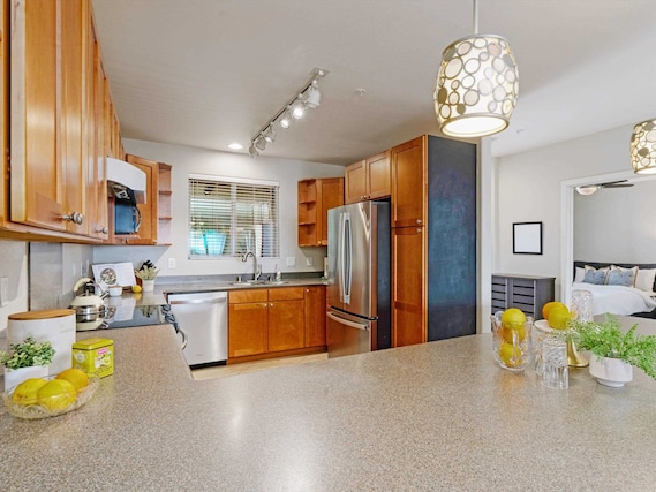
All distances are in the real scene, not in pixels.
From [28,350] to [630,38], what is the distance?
315 cm

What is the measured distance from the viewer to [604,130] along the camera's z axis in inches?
149

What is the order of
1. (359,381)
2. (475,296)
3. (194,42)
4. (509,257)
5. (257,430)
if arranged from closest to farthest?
(257,430) → (359,381) → (194,42) → (475,296) → (509,257)

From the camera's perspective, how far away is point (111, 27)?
77.2 inches

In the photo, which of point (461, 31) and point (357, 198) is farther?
point (357, 198)

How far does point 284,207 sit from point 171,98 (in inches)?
84.6

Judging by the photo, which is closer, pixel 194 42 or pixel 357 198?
pixel 194 42

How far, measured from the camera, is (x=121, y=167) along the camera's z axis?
1894mm

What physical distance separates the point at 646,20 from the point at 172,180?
166 inches

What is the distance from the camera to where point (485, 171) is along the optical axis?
3.21m

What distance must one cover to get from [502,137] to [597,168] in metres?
1.04

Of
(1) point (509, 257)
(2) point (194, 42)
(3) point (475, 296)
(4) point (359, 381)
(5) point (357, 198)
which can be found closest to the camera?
(4) point (359, 381)

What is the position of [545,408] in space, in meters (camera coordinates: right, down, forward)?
(0.57, 0.43, 0.94)

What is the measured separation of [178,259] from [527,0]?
3.95 m

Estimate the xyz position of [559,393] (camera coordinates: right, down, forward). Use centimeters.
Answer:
(67, 43, 104)

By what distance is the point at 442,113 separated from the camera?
1038mm

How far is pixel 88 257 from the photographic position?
359 cm

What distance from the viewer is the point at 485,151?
3216 millimetres

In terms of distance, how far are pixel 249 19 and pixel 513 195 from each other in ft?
14.0

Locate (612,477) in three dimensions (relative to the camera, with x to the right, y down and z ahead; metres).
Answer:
(0.53, 0.43, 0.66)

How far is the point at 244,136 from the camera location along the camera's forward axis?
3.86 metres

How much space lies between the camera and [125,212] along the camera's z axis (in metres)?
2.60
